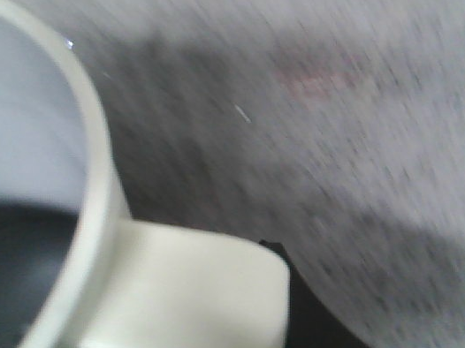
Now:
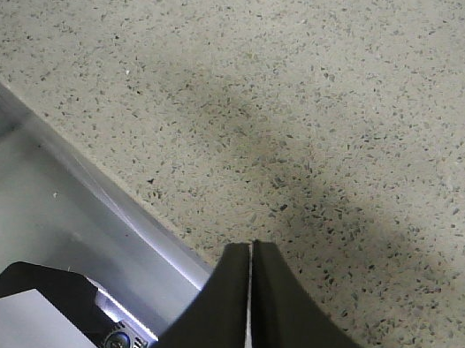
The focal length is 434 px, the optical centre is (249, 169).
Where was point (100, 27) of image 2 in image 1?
out of view
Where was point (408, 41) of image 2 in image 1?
out of view
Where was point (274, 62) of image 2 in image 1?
out of view
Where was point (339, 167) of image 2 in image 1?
out of view
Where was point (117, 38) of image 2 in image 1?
out of view
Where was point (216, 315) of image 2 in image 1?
on the gripper
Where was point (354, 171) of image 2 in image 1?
out of view
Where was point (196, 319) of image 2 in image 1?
on the gripper
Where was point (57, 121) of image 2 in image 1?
out of view
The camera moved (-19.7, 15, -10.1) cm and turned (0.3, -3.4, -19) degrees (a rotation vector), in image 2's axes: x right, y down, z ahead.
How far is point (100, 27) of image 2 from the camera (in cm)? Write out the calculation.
Match in image 1: out of view, so can't triangulate
Estimated depth ≈ 25.4 cm
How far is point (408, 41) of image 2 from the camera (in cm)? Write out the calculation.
Match in image 1: out of view, so can't triangulate
Estimated depth ≈ 25.3 cm
